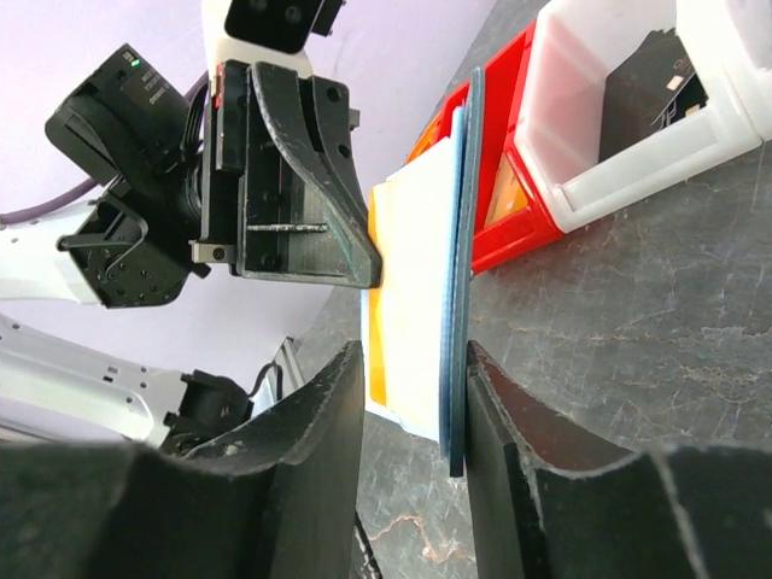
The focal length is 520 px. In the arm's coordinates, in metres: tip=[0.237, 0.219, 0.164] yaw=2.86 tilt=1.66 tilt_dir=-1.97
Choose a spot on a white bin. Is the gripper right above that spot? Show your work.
White bin: pixel (588, 35)
Spot straight below the gripper: (431, 359)
Offset right in the picture ≈ 0.075 m
Offset up in the picture ≈ 0.319 m
Picture right, in the arm's axes = (cos(yaw), sin(yaw)) = (cos(2.86), sin(2.86)) = (-0.961, 0.278)
Picture up, in the arm's axes = (-sin(yaw), cos(yaw)) = (-0.278, -0.961)
Move = offset right × picture right + offset up × picture up = 0.075 × (-0.961, 0.278) + 0.319 × (-0.278, -0.961) = (-0.161, -0.286) m
Goal = tip + move = (0.237, 0.219) + (-0.161, -0.286) = (0.076, -0.067) m
Distance to move = √((-0.161)² + (-0.286)²) = 0.328 m
Lined up (within 0.02 m)? 0.328 ≥ 0.02, so no
